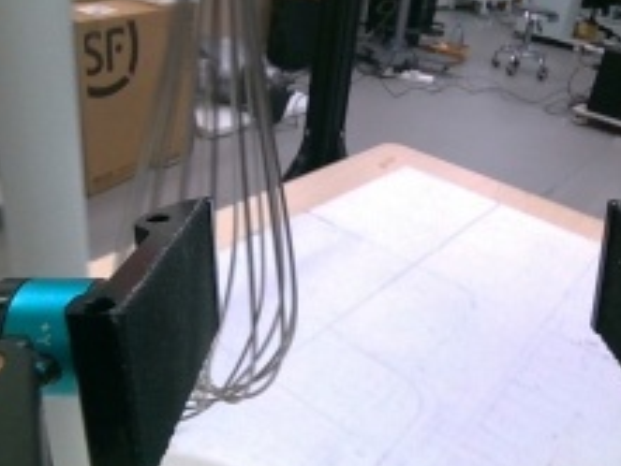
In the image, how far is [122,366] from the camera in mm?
72

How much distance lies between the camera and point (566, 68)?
14.546 ft

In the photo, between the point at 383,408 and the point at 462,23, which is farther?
the point at 462,23

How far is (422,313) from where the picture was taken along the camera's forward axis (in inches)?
19.62

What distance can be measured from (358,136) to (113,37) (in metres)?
1.216

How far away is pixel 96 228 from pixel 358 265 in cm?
137.2

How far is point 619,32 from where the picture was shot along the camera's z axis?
16.678 ft

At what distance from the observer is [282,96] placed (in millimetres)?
2600

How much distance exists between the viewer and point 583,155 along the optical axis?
2845mm

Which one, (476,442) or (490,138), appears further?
(490,138)

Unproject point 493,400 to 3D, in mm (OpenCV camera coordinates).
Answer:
(127, 116, 419)

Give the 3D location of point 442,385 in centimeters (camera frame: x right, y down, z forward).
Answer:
(9.3, 10.7, 42.5)

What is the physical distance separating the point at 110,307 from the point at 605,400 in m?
0.441

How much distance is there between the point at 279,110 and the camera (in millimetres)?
2606

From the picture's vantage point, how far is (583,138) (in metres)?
3.074

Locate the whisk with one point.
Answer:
(237,155)

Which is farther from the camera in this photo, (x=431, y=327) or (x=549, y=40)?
(x=549, y=40)

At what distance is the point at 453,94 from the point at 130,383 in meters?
3.621
